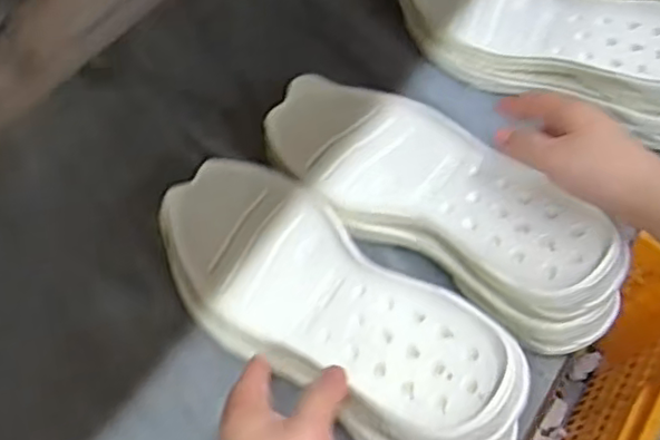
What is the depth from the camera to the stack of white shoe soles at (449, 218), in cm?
54.0
